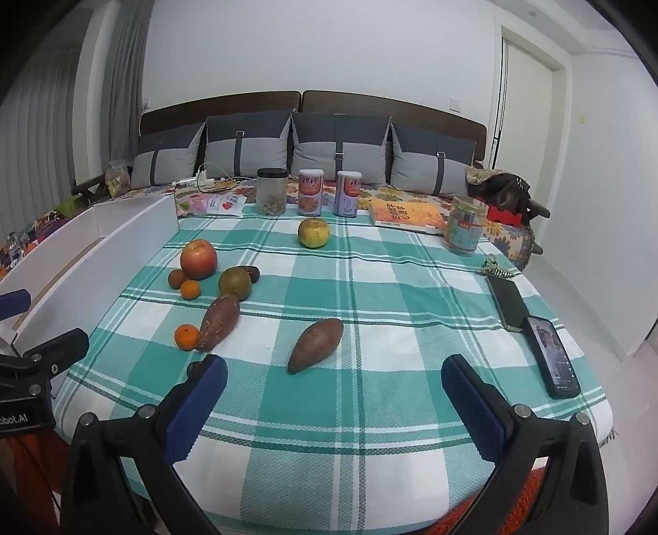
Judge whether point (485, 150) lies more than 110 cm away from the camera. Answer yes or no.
yes

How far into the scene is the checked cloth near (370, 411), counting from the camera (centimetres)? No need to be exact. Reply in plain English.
The range from the camera to the checked cloth near (370, 411) is 22 cm.

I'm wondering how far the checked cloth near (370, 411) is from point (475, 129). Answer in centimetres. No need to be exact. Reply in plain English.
The straight-line distance between point (475, 129) and the checked cloth near (370, 411) is 188 cm.

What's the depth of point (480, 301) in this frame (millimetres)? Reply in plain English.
From the lens, point (480, 301) is about 390 mm away.

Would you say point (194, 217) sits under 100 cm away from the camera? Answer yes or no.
yes

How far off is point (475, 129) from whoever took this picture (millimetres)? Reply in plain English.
Along the camera's viewing axis, point (475, 129) is 1316 mm out.

